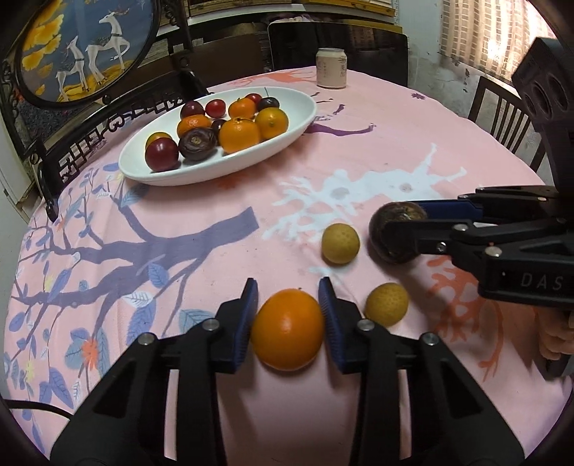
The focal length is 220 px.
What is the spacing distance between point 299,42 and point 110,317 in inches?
116.72

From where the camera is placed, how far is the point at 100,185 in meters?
0.226

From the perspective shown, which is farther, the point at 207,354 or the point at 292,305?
the point at 292,305

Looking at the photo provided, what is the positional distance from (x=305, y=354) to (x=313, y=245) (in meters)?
0.077

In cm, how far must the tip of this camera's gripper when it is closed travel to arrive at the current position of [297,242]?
3.1

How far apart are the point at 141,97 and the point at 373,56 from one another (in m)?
1.832

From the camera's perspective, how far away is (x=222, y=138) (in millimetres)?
191

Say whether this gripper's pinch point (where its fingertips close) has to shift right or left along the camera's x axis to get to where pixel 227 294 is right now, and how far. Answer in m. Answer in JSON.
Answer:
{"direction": "left", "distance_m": 0.036}

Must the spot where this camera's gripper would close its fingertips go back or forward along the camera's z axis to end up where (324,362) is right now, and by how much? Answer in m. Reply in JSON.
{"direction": "back", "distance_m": 0.032}

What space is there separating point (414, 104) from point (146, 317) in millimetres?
486

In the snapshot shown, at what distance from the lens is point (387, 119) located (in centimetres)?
27.2

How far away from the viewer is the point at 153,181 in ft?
0.540

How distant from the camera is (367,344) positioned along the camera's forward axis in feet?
0.225

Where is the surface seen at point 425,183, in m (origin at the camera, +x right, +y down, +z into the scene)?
(0.135, -0.043, 0.181)

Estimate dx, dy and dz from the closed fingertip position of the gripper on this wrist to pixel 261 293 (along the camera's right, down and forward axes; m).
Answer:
(-0.015, 0.005, -0.003)

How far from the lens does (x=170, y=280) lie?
0.134m

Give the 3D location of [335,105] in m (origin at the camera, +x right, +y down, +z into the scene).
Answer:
(0.078, -0.195, 0.308)

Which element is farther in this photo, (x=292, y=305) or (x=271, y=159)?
(x=271, y=159)

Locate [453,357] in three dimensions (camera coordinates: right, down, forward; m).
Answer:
(0.058, 0.046, 0.050)

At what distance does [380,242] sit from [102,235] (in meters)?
0.248

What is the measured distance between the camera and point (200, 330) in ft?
0.238

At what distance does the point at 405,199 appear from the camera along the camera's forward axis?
170 mm

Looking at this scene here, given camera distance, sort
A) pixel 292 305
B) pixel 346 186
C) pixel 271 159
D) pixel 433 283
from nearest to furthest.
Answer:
pixel 292 305, pixel 433 283, pixel 346 186, pixel 271 159

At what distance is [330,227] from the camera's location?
0.136 meters

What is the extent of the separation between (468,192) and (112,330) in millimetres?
338

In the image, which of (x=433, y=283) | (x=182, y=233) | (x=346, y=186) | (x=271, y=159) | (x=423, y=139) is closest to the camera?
(x=433, y=283)

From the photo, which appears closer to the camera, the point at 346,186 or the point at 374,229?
the point at 374,229
